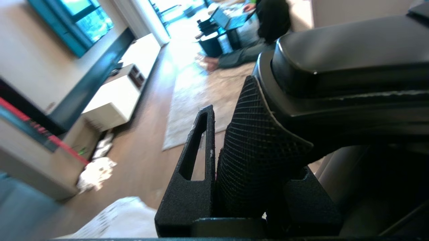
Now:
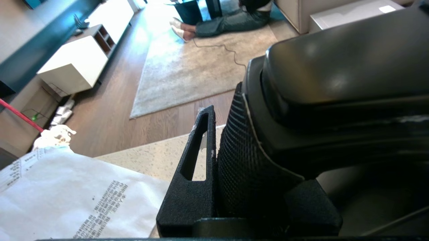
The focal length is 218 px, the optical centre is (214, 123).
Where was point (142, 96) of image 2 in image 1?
[173, 128]
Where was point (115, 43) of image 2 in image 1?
[145, 78]
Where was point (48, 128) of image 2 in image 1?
[92, 161]
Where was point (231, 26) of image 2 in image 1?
[251, 57]
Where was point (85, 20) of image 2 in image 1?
[120, 60]
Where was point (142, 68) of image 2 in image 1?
[171, 100]
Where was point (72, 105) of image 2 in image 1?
[111, 138]
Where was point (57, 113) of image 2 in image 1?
[99, 147]
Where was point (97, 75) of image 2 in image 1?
[132, 109]
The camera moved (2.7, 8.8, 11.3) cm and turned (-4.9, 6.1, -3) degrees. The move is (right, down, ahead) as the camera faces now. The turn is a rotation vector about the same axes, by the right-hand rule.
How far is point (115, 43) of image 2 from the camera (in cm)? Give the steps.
In image 1: (145, 78)
Lens distortion: small
Without the rotation = (145, 78) rotated by (4.9, -6.1, 3) degrees = (120, 51)
Shift in y = 51 − 43 = 8 px, too small to triangulate
Depth by eye ≈ 290.1 cm
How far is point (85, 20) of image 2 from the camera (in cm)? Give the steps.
In image 1: (120, 60)
Lens distortion: small
Without the rotation = (120, 60) rotated by (4.9, -6.1, 3) degrees = (92, 29)
Shift in y = 29 − 20 = 9 px, too small to triangulate
Depth by eye ≈ 296.8 cm
